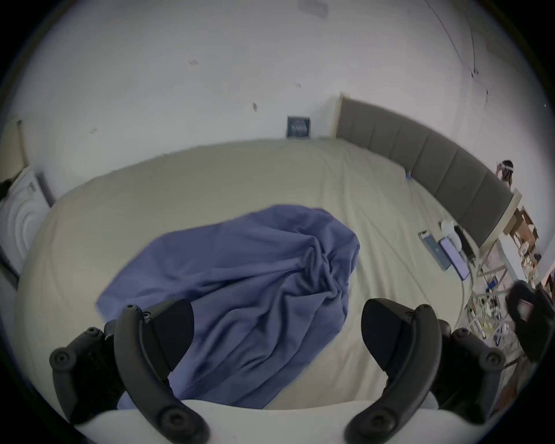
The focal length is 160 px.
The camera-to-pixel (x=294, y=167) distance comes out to 0.653 metres.
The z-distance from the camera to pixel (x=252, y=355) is 0.177 metres.
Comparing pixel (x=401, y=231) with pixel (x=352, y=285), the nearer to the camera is pixel (x=352, y=285).
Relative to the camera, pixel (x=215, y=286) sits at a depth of 0.255 metres.
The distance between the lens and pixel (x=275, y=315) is 0.225 metres.
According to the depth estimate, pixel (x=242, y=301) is 0.237 metres from the camera.
